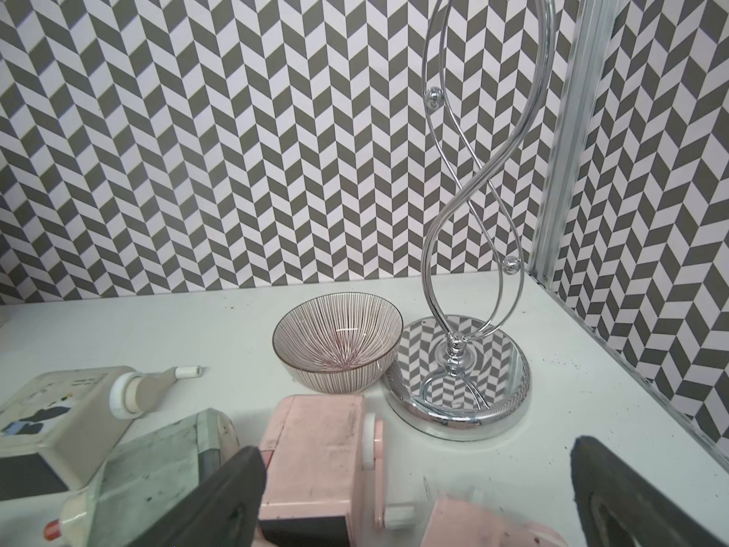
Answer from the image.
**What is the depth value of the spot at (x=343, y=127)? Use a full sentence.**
In camera coordinates, the spot at (x=343, y=127) has a depth of 0.48 m.

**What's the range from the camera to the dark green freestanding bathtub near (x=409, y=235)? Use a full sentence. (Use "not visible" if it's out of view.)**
not visible

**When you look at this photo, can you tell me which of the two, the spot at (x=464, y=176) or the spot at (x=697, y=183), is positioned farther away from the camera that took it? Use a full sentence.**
From the camera's viewpoint, the farther of the spot at (x=464, y=176) and the spot at (x=697, y=183) is the spot at (x=464, y=176).

